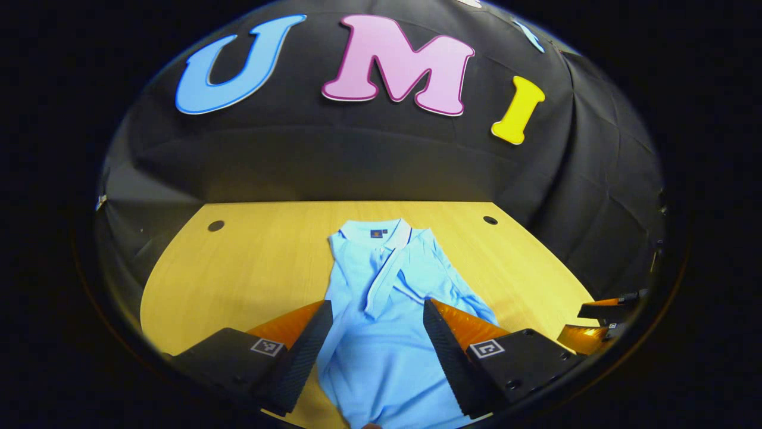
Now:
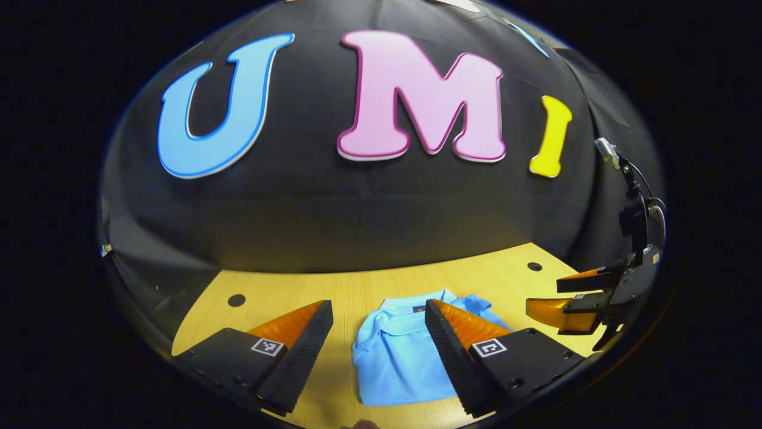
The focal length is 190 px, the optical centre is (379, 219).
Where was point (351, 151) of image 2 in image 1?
[332, 94]
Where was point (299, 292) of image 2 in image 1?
[273, 216]
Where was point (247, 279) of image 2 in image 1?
[227, 208]
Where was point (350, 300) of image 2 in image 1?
[317, 221]
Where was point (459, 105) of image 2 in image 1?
[424, 71]
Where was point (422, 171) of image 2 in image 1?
[387, 114]
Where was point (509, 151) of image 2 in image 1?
[468, 111]
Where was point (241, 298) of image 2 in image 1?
[221, 223]
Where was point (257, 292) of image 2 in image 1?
[235, 217]
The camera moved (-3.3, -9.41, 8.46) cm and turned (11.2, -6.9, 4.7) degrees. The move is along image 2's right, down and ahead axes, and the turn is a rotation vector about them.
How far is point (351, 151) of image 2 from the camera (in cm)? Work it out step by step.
Match in image 1: (332, 94)
Lens distortion: too large to triangulate
Estimated depth ≈ 28.9 cm
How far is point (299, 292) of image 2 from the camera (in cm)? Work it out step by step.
Match in image 1: (273, 216)
Lens distortion: too large to triangulate
Estimated depth ≈ 39.8 cm
